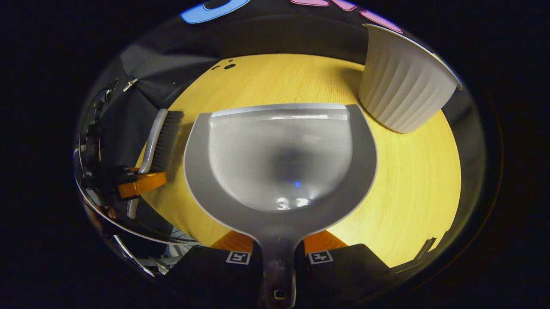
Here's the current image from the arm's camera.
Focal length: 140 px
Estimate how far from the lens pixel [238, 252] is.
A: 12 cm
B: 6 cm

B: 6 cm

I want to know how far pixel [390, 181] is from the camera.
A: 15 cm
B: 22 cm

A: 15 cm

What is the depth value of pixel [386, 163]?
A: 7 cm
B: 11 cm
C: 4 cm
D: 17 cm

D: 17 cm

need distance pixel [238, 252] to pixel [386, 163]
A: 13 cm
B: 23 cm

B: 23 cm

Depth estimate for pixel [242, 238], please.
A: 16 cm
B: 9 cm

B: 9 cm

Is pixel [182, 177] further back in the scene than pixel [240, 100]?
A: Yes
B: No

B: No

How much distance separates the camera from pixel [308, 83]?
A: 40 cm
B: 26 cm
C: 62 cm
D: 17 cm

B: 26 cm

